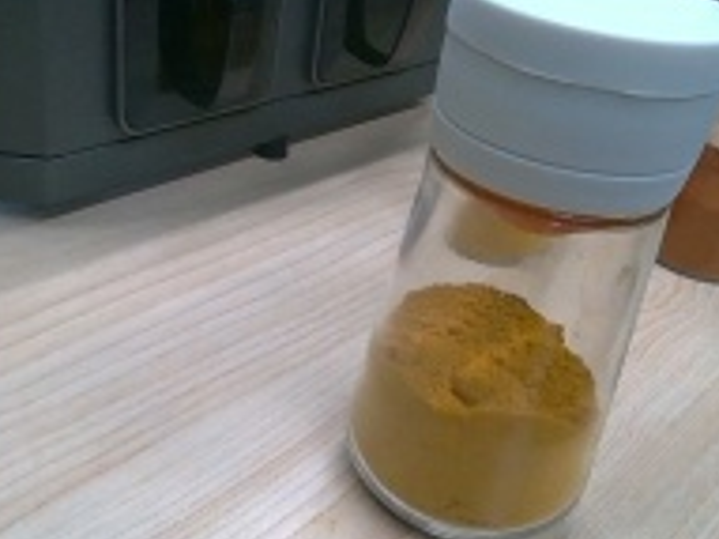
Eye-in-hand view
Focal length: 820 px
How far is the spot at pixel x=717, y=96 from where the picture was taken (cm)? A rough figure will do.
17
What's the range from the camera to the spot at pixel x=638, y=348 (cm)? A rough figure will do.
33
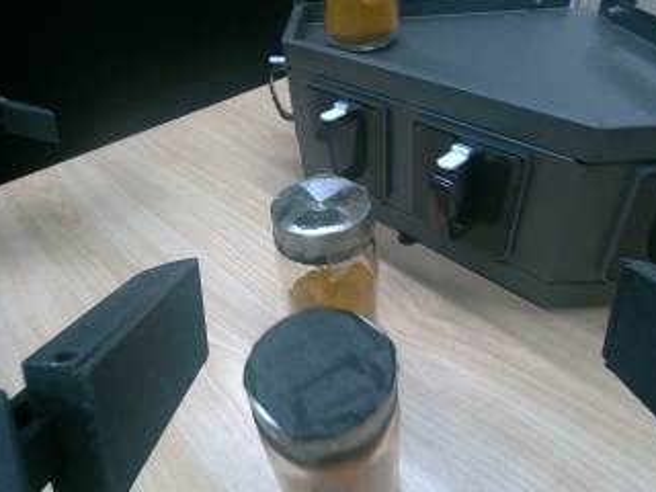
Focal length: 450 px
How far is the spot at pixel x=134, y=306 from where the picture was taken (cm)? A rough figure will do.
8
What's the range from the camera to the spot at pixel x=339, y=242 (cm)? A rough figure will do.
23
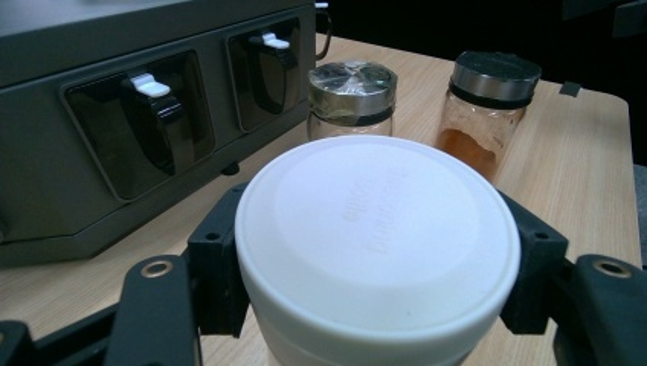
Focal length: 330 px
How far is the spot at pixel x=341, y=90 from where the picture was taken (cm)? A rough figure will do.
19
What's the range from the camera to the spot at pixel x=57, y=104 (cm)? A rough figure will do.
17
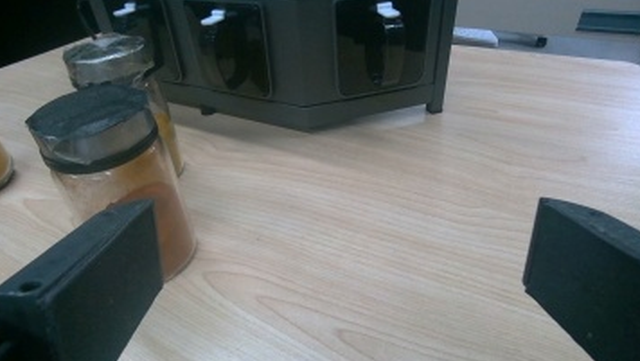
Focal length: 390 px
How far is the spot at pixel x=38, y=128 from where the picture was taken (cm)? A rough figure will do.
19
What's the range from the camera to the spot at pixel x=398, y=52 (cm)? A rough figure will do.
35
